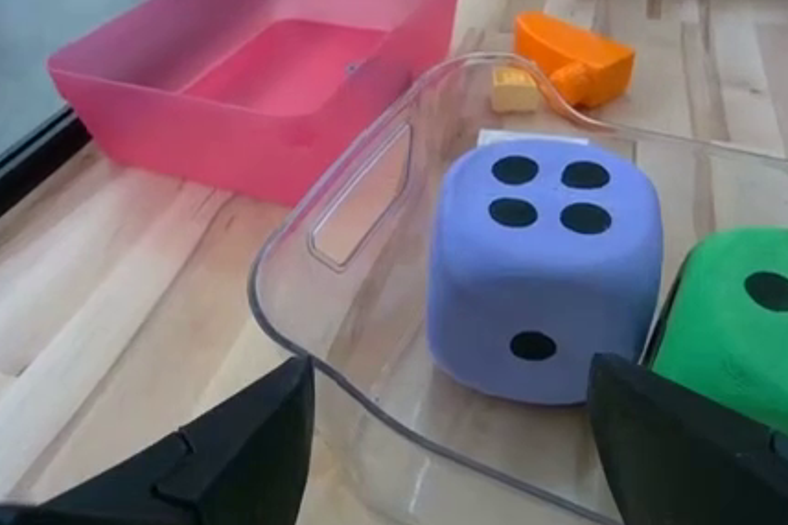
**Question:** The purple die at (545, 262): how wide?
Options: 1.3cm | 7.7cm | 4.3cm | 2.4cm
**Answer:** 7.7cm

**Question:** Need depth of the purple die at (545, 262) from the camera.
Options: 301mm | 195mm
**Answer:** 195mm

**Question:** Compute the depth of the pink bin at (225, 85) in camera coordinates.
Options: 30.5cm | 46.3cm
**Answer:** 46.3cm

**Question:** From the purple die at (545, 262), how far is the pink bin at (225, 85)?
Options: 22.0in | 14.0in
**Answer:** 14.0in

